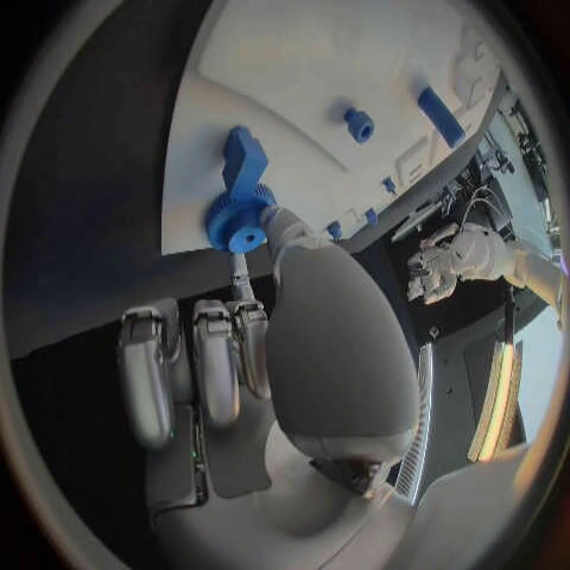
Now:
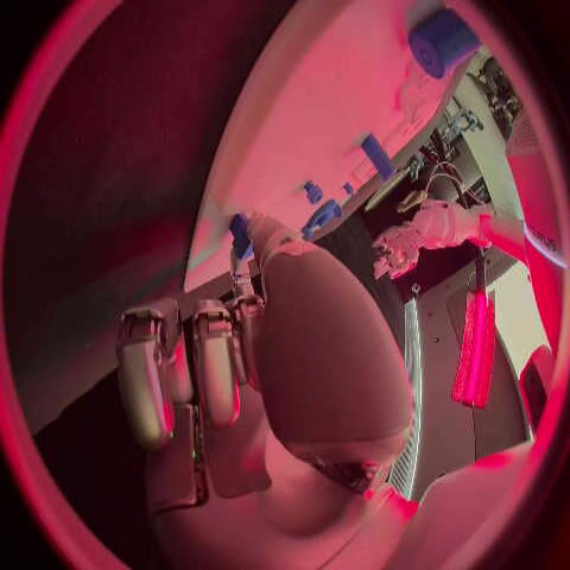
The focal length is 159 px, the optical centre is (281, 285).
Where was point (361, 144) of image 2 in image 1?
[419, 96]
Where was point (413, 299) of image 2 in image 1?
[430, 344]
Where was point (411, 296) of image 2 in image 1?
[428, 339]
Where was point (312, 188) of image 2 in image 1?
[356, 115]
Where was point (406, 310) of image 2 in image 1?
[422, 353]
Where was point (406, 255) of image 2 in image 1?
[443, 280]
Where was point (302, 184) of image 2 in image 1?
[342, 112]
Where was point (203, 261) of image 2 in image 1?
[186, 207]
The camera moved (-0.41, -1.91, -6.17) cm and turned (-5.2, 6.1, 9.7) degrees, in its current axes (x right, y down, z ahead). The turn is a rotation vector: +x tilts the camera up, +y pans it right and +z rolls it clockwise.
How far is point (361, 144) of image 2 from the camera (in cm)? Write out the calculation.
In image 1: (419, 96)
Lens distortion: too large to triangulate
Estimated depth ≈ 11.5 cm
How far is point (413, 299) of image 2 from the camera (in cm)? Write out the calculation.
In image 1: (430, 344)
Lens distortion: too large to triangulate
Estimated depth ≈ 237.2 cm
